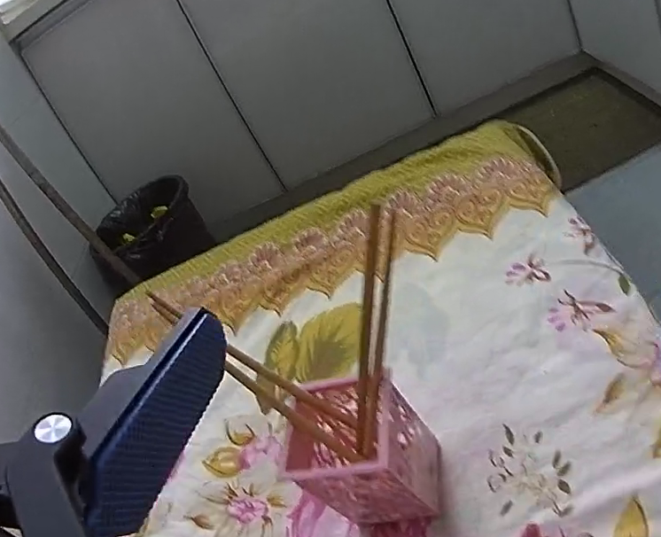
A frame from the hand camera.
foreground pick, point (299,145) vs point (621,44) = Point (621,44).
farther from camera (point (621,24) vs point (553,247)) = Point (621,24).
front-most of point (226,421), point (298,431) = Point (298,431).
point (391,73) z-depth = 116.4cm.
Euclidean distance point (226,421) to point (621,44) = 102.0cm.
